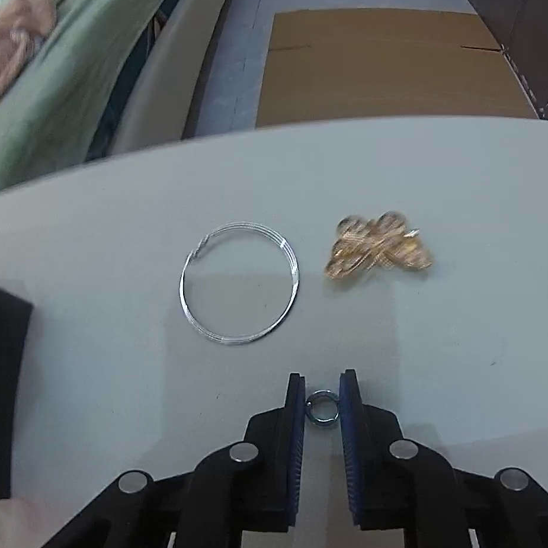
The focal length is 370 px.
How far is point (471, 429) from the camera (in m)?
0.122
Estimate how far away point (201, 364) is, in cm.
14.1
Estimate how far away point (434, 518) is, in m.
0.054
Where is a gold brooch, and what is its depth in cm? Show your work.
Pixel: (364, 242)
Endpoints: (332, 248), (419, 239)
Apparent size = √((419 - 332)² + (248 - 239)²) = 87 px
Real size ≈ 3.6 cm
Distance from the camera = focal length · real size / apparent size = 370 · 3.6 / 87 = 15.3 cm
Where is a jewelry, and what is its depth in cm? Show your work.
Pixel: (268, 233)
Endpoints: (215, 341), (262, 225)
Apparent size = √((262 - 215)² + (341 - 225)²) = 125 px
Real size ≈ 5.4 cm
Distance from the camera = focal length · real size / apparent size = 370 · 5.4 / 125 = 16.0 cm
